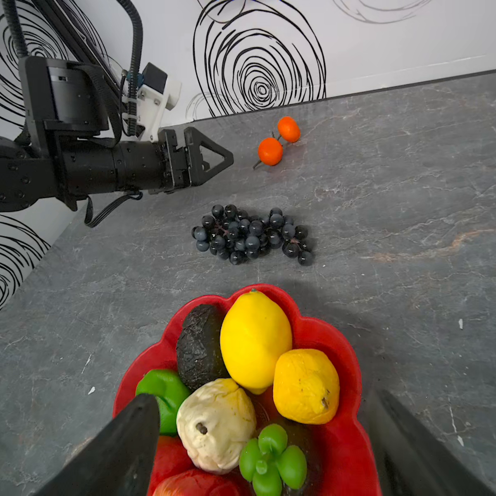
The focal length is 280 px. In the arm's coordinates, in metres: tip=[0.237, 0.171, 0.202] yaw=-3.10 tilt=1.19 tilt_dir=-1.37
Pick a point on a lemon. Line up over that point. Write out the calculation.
Lemon: pixel (255, 327)
Going straight down, the gripper lands at: (344, 455)
Offset right in the image ≈ -0.055 m
Offset up in the image ≈ 0.085 m
Image right, in the arm's axes = (cos(yaw), sin(yaw)) = (cos(-3.10), sin(-3.10)) = (-0.999, -0.042)
Image up, in the arm's axes = (-sin(yaw), cos(yaw)) = (0.042, -0.999)
Move = offset right × image right + offset up × image up = -0.055 × (-0.999, -0.042) + 0.085 × (0.042, -0.999) = (0.059, -0.083) m
New position = tip + move = (0.237, 0.171) + (0.059, -0.083) = (0.296, 0.088) m
Length of the move = √(0.059² + (-0.083)²) = 0.102 m
Already lined up (within 0.02 m)? 0.102 ≥ 0.02, so no
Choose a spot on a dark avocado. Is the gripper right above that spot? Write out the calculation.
Dark avocado: pixel (200, 360)
Going straight down, the gripper lands at: (344, 455)
Offset right in the image ≈ -0.119 m
Offset up in the image ≈ 0.072 m
Image right, in the arm's axes = (cos(yaw), sin(yaw)) = (cos(-3.10), sin(-3.10)) = (-0.999, -0.042)
Image up, in the arm's axes = (-sin(yaw), cos(yaw)) = (0.042, -0.999)
Move = offset right × image right + offset up × image up = -0.119 × (-0.999, -0.042) + 0.072 × (0.042, -0.999) = (0.122, -0.067) m
New position = tip + move = (0.237, 0.171) + (0.122, -0.067) = (0.359, 0.104) m
Length of the move = √(0.122² + (-0.067)²) = 0.139 m
Lined up (within 0.02 m)? 0.139 ≥ 0.02, so no
